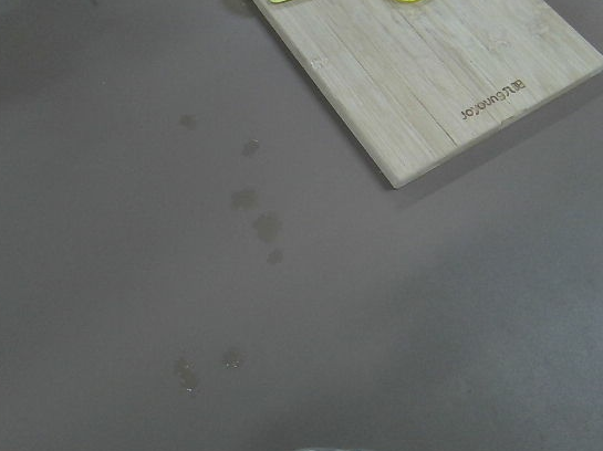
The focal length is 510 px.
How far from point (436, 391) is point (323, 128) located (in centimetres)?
24.9

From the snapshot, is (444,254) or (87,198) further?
(87,198)

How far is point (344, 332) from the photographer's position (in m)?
0.406

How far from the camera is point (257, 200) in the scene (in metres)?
0.453

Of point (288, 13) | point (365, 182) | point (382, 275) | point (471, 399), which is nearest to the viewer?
point (471, 399)

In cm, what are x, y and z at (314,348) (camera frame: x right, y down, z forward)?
(1.0, 9.7, 40.2)

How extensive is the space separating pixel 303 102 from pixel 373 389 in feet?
0.882

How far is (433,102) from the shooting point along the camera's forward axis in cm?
46.5

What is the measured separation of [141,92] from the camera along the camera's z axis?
502 mm

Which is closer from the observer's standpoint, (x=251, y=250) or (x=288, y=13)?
(x=251, y=250)

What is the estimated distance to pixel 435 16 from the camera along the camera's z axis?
0.502 m

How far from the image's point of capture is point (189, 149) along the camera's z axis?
1.560 ft

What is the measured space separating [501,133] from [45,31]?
1.550 ft

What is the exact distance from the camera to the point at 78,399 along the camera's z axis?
0.394 metres

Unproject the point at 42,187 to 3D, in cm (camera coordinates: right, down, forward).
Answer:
(-23.5, -3.5, 46.6)

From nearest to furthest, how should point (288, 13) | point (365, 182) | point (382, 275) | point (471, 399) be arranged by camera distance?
point (471, 399)
point (382, 275)
point (365, 182)
point (288, 13)

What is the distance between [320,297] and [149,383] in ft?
0.487

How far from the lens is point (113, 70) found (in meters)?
0.514

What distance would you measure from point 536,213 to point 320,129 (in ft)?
0.669

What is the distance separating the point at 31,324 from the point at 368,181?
307mm

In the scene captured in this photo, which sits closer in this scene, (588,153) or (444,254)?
(444,254)

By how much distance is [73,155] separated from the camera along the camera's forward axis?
1.567ft

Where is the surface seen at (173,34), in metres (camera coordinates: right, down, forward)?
(-0.132, -0.197, 0.529)
